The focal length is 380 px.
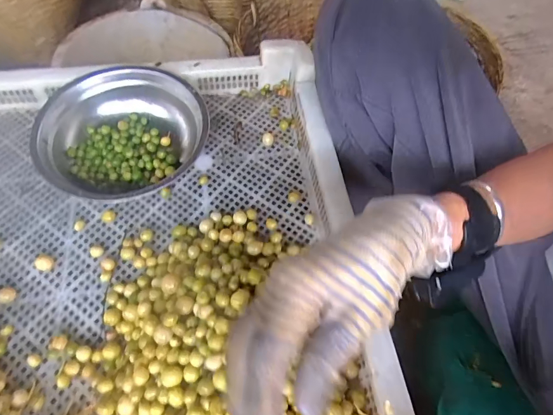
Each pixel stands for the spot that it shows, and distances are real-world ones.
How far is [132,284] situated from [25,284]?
10.9 cm

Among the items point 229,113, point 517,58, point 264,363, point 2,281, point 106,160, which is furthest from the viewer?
point 517,58

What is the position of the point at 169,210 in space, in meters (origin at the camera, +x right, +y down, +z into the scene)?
(-0.120, 0.004, 0.421)

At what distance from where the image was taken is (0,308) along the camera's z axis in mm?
358

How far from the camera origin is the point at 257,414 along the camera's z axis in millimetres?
199

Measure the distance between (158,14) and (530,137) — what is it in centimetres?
87.6

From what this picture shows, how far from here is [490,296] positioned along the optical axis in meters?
0.384

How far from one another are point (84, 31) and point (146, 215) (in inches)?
20.57

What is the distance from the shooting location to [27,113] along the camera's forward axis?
486 millimetres

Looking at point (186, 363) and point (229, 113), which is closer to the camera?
point (186, 363)

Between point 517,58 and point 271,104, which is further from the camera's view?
point 517,58

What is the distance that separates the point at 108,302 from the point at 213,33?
597 millimetres

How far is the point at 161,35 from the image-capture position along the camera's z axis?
0.815 meters

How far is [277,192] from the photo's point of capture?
0.434 metres

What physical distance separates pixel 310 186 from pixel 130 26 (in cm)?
62.0

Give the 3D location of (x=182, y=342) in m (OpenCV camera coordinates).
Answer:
(-0.079, 0.113, 0.313)

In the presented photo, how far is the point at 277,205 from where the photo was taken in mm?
425

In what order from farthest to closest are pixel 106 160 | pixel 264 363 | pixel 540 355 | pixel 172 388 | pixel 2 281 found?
pixel 106 160
pixel 2 281
pixel 540 355
pixel 172 388
pixel 264 363

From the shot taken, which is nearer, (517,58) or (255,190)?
(255,190)

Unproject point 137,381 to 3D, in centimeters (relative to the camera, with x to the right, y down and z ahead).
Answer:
(-11.2, 14.0, 30.3)

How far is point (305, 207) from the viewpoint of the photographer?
422 millimetres

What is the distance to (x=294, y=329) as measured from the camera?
201 millimetres
